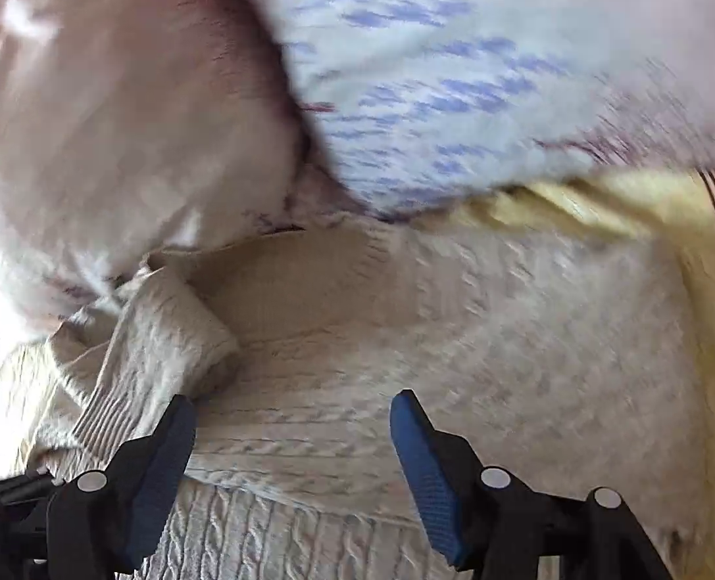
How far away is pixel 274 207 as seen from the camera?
27.0cm

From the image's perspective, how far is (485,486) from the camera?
7.6 cm

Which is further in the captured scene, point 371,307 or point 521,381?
point 371,307

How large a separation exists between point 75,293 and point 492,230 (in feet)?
1.152

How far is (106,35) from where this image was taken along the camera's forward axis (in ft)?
0.526

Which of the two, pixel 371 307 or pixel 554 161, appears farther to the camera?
pixel 371 307

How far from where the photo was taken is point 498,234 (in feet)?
0.837

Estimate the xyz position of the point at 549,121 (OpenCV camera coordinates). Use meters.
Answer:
(0.097, -0.081, 0.171)

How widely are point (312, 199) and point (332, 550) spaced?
0.767 feet

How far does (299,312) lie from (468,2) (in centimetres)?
22.5

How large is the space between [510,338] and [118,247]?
0.277 metres

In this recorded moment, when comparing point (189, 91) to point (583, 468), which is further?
point (189, 91)

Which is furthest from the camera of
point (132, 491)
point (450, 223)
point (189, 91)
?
point (450, 223)

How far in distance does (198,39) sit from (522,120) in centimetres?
18.0

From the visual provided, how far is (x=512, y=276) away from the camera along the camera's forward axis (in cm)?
24.6

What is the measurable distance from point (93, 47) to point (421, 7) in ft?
0.581

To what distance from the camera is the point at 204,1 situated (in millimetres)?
178

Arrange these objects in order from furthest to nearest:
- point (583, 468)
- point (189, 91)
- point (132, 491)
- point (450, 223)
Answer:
point (450, 223)
point (189, 91)
point (583, 468)
point (132, 491)

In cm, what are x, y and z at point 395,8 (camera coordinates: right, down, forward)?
(2.3, -12.6, 15.1)

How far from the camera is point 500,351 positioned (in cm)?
22.1

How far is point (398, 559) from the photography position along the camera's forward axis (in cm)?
17.0

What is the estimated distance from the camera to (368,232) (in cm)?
29.1

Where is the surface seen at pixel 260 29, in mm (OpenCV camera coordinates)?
(-54, -164, 211)
